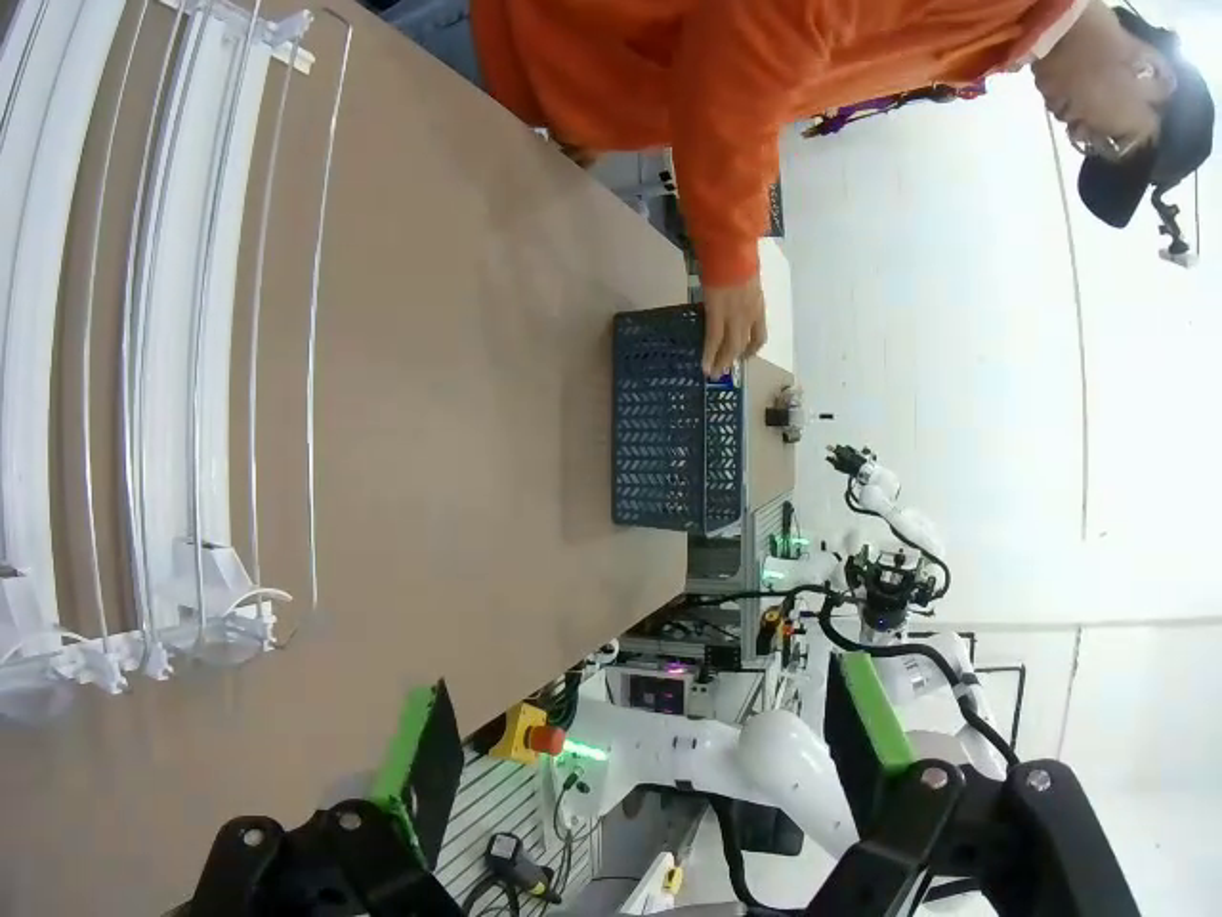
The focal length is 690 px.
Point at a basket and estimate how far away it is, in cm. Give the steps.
Location: (676, 440)
Endpoints: (678, 306), (678, 530)
Size in the image = 530 - 306 = 224 px
Actual size ≈ 27.4 cm
Depth = focal length * actual size / size in the image = 690 * 27.4 / 224 = 84.4 cm
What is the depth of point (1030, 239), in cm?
359.6
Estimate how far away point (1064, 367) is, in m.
3.584
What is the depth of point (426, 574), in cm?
53.8
